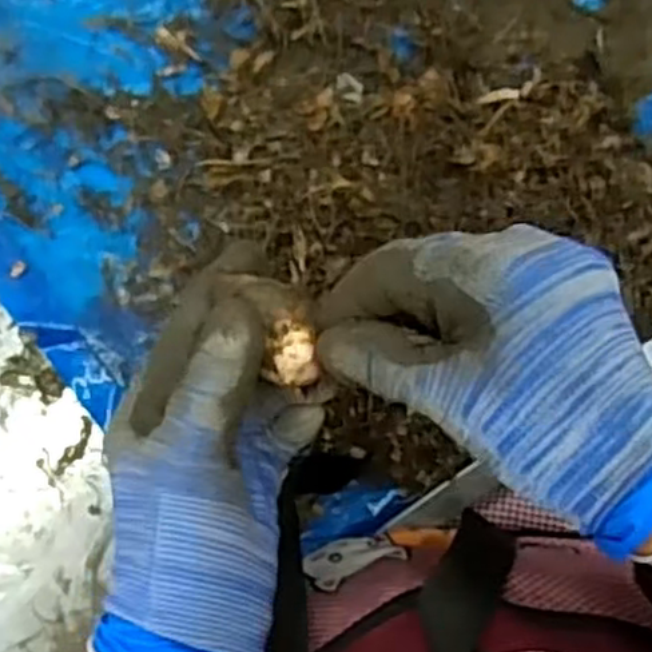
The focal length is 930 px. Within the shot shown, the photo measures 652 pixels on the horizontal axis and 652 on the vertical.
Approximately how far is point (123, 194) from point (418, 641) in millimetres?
303

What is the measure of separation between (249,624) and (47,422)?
0.24 metres

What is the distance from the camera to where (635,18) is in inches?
22.63

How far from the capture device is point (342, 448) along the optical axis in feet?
1.80

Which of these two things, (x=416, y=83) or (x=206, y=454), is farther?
(x=416, y=83)

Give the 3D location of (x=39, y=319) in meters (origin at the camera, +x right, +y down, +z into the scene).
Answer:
(-0.167, -0.003, 0.535)

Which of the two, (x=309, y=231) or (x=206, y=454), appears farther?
(x=309, y=231)

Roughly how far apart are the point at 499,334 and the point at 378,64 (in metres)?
0.28

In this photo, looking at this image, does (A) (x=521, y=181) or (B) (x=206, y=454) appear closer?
(B) (x=206, y=454)

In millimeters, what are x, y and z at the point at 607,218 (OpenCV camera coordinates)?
(163, -61, 558)

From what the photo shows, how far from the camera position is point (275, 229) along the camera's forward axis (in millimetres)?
530

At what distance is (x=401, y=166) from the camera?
527 mm

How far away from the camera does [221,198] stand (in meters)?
0.54

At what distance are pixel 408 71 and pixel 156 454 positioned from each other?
30.3 cm

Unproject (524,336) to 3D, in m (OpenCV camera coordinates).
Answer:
(0.066, 0.004, 0.314)

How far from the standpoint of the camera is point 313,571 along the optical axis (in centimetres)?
48.2

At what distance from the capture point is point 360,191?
0.52 metres

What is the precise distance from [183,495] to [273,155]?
259 millimetres

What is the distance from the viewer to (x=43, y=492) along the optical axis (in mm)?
537

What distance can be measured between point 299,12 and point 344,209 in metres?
0.12

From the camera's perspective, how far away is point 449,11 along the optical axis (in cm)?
55.7
